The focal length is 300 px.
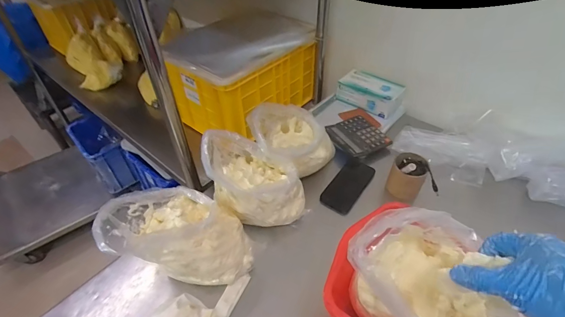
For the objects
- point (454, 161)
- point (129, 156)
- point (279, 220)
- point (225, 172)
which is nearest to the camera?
point (225, 172)

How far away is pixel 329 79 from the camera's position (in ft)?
4.101

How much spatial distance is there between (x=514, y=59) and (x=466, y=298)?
1.031 metres

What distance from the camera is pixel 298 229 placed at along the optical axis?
715mm

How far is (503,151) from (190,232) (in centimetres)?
72.8

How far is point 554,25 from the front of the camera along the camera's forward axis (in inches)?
35.98

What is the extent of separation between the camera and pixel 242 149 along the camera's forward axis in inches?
26.40

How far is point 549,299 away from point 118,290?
0.670m

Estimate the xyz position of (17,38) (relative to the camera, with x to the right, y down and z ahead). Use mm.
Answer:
(-1721, -781, 1961)

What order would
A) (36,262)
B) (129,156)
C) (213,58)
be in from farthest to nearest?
(36,262)
(129,156)
(213,58)

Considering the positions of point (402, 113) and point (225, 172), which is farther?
point (402, 113)

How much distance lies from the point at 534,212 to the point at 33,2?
2.266m

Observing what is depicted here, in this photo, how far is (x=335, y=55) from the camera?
4.008ft

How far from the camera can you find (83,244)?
5.548ft

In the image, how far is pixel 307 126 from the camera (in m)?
0.795

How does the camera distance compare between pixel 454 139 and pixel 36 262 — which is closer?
pixel 454 139

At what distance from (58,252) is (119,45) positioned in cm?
117.9

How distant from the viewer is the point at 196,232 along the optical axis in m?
0.528

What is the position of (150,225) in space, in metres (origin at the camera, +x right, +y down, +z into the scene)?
(-0.245, 0.125, 0.561)

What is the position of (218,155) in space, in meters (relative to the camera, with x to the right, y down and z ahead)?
(-0.133, -0.008, 0.630)

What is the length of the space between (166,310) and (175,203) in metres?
0.198

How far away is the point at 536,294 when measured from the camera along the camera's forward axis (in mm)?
228

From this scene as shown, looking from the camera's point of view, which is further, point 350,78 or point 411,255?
point 350,78
